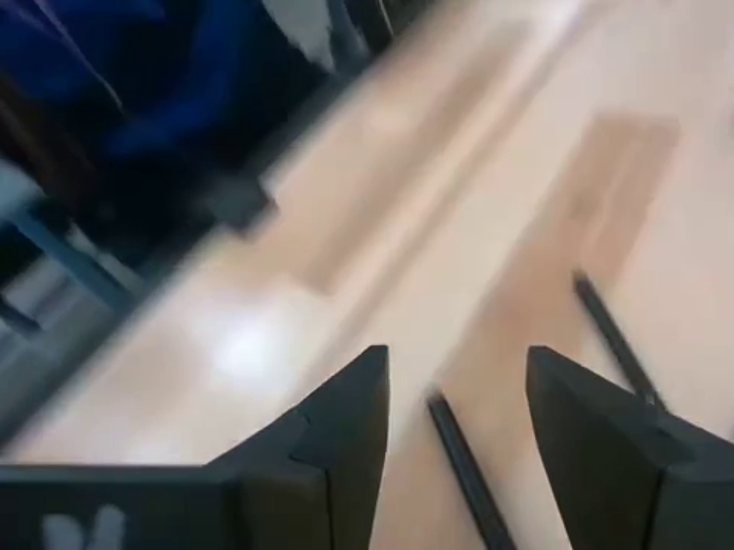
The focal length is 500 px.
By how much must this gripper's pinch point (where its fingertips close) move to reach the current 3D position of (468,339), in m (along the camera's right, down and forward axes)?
(0.015, 0.004, 0.064)

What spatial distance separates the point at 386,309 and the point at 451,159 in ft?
0.280

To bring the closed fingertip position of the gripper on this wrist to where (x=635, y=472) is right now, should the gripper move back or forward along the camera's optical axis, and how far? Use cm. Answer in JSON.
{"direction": "back", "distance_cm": 4.7}

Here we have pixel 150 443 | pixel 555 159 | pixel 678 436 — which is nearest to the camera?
pixel 678 436

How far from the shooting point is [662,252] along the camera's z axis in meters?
0.166

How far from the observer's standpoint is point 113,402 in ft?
0.682

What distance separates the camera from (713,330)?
0.474 ft

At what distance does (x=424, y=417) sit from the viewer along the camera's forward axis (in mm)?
160

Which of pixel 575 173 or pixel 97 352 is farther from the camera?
pixel 97 352

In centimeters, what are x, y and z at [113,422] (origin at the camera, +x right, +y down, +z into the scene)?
(-9.8, 5.8, 20.2)

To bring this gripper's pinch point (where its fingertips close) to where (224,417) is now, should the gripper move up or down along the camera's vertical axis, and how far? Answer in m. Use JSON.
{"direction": "down", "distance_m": 0.033}

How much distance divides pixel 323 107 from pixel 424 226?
0.124 meters

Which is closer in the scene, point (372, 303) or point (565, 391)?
point (565, 391)

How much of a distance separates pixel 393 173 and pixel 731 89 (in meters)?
0.154

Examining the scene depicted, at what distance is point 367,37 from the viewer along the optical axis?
1.090 feet

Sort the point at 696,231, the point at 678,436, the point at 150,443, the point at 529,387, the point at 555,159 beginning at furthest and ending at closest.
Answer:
the point at 555,159 → the point at 150,443 → the point at 696,231 → the point at 529,387 → the point at 678,436

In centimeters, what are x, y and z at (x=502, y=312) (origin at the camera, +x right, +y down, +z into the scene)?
(4.9, 1.3, 17.4)

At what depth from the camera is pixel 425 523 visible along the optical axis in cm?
14.1

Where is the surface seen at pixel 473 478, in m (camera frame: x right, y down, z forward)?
(0.031, 0.059, 0.140)

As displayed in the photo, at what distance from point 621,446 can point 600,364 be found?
0.095m

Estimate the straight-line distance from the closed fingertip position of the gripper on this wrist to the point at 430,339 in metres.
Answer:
0.070

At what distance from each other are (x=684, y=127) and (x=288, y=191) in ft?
0.603

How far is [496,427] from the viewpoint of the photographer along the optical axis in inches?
5.91

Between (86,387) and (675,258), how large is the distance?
237mm

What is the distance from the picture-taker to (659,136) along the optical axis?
19.9cm

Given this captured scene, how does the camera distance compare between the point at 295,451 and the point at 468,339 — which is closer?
the point at 295,451

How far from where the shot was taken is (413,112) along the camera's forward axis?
26.4 centimetres
